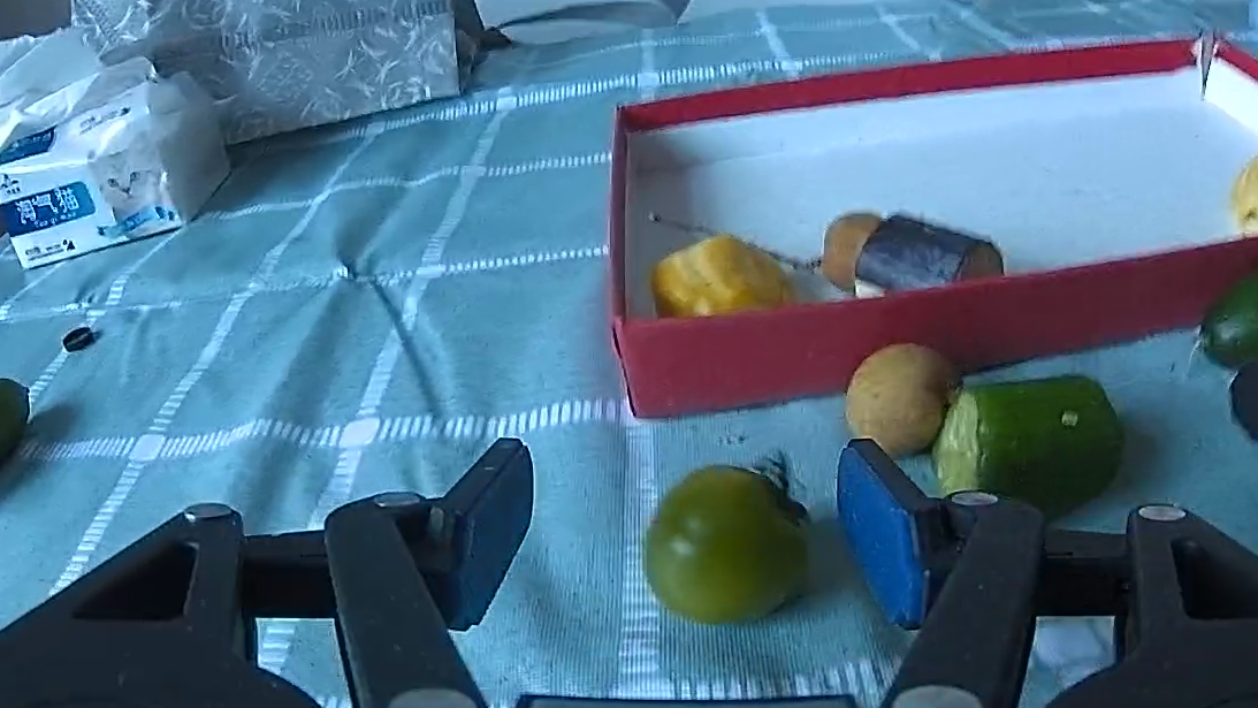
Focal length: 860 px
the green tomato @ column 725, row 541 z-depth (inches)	7
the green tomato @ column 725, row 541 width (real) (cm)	3
